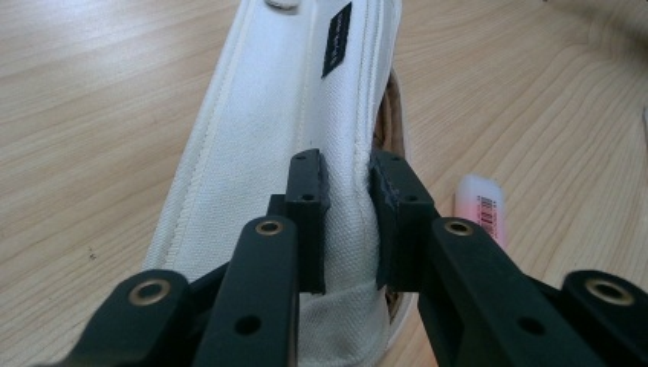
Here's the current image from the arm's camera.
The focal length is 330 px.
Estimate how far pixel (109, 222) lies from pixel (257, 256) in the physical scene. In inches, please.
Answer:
4.8 in
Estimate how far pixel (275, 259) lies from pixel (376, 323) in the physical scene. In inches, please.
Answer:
2.0 in
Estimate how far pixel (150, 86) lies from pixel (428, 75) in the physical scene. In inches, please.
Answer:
7.6 in
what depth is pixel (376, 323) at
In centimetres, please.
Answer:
9.9 cm
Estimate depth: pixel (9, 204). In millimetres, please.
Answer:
149 mm
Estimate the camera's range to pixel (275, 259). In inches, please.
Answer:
2.6 in
